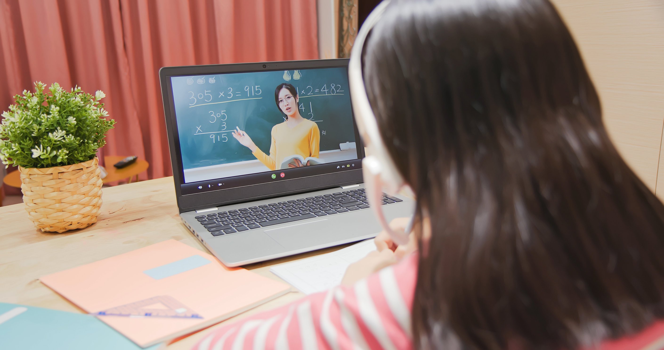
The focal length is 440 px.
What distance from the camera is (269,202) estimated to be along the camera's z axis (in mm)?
1004

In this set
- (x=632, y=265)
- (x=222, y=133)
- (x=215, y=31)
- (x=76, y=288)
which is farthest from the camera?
(x=215, y=31)

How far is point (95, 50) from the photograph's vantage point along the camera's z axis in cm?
214

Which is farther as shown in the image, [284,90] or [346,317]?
[284,90]

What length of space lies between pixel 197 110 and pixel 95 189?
264 mm

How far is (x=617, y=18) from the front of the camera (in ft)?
4.10

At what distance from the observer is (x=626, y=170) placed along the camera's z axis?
0.33 metres

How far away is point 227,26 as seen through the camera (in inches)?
96.3

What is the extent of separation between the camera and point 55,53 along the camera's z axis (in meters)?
2.04

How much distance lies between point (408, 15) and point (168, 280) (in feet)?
1.75

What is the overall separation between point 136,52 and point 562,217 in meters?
2.42

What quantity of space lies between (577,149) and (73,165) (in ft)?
2.77

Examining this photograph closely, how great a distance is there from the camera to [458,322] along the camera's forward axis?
0.95ft

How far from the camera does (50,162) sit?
2.70 ft

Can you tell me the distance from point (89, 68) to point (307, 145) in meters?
1.66

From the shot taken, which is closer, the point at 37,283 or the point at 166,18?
the point at 37,283

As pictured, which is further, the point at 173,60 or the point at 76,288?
the point at 173,60

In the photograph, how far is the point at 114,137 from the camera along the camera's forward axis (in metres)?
2.30

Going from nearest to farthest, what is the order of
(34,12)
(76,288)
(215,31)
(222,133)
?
(76,288) → (222,133) → (34,12) → (215,31)

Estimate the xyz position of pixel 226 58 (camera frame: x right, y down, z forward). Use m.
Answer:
(-0.60, -0.66, 2.50)

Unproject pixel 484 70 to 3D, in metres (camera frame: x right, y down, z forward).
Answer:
(0.11, -0.07, 0.31)

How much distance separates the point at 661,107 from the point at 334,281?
1101mm

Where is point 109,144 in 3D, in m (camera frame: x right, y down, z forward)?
(-1.16, -0.16, 2.28)
